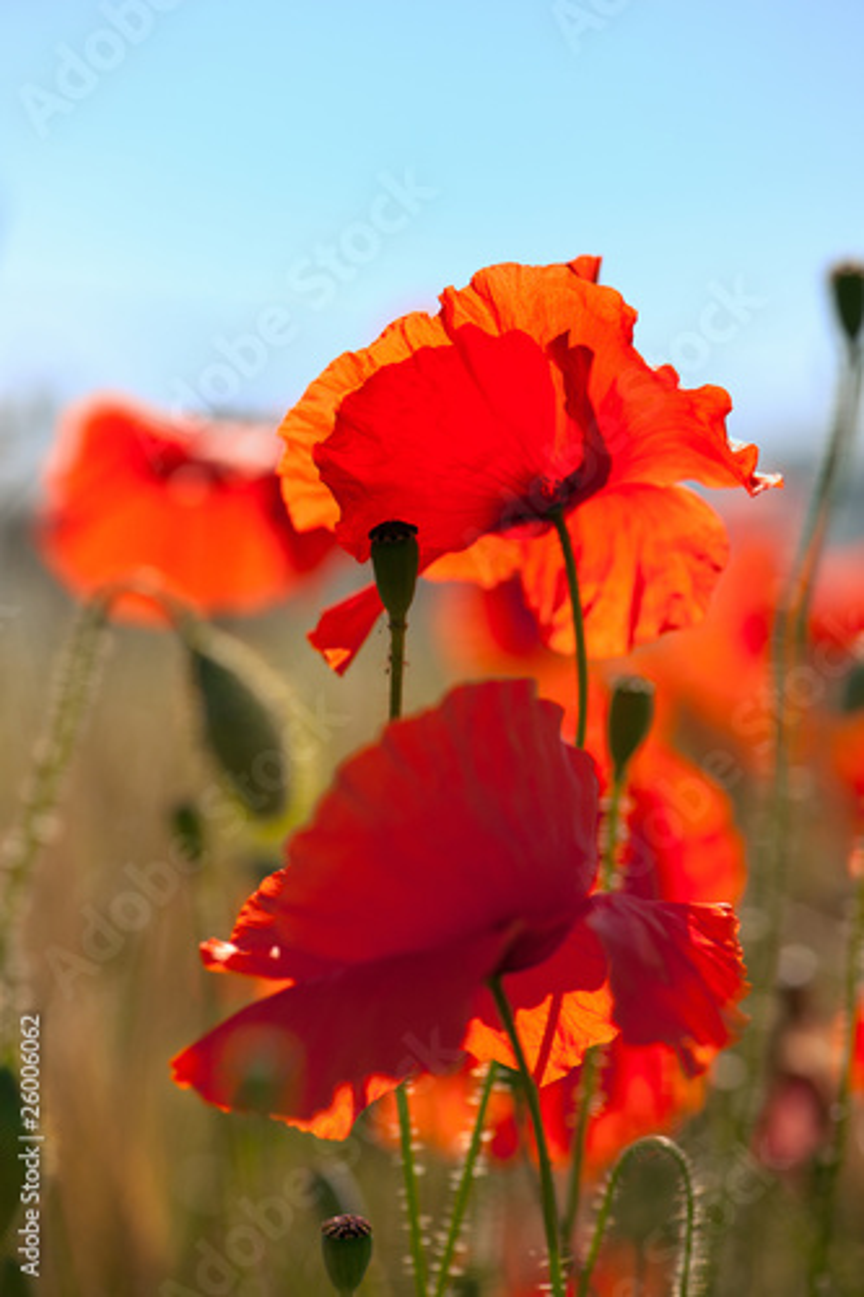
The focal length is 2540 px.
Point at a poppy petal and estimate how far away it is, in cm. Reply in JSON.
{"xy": [432, 841], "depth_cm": 28.2}
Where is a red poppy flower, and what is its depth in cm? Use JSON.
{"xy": [455, 919], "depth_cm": 28.7}
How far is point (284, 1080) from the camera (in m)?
0.285
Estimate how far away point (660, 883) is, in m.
0.430
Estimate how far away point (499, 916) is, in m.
0.290
